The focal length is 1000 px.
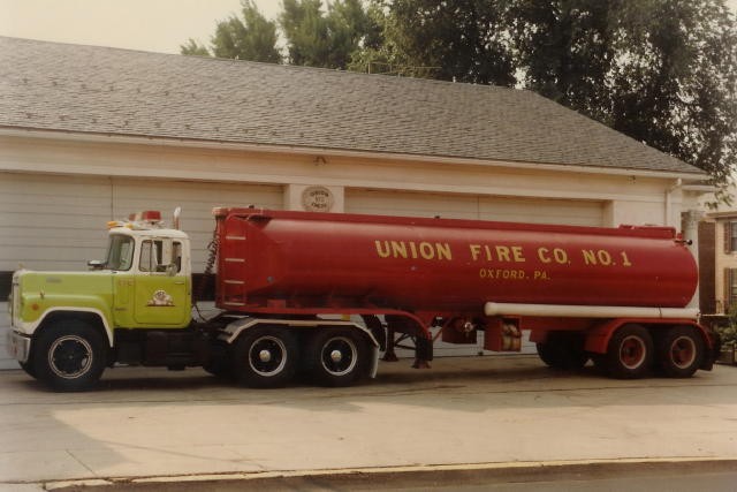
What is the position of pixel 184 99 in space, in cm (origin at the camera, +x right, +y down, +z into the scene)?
(-361, -288, 1969)

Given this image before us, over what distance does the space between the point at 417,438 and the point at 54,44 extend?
14.6 metres

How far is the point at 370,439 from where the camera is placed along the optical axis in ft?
34.9

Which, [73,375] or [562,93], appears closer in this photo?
[73,375]

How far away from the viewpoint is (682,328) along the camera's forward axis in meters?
18.3

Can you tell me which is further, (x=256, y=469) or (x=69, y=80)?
(x=69, y=80)

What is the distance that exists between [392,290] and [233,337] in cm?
270

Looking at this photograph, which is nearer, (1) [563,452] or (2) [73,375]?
(1) [563,452]

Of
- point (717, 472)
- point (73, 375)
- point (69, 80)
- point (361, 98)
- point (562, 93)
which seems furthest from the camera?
point (562, 93)

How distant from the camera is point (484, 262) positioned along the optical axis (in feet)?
54.4

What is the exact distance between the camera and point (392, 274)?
15.9 meters

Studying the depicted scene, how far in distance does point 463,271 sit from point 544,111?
401 inches

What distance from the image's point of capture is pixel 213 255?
16078 mm

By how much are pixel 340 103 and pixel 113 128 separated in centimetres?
616

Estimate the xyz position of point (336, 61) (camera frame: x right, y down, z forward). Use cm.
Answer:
(-170, -988, 5366)

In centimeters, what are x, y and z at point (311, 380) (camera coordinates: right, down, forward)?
(-89, 211, 1564)

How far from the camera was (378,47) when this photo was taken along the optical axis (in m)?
55.0

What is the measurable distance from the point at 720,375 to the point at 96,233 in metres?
11.8

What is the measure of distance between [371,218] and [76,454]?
7.74 m

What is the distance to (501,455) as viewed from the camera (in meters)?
9.94

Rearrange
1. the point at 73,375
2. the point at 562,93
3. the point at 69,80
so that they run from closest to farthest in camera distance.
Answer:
the point at 73,375, the point at 69,80, the point at 562,93

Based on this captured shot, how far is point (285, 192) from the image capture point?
1883 centimetres

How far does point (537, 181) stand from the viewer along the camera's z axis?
20.9 meters
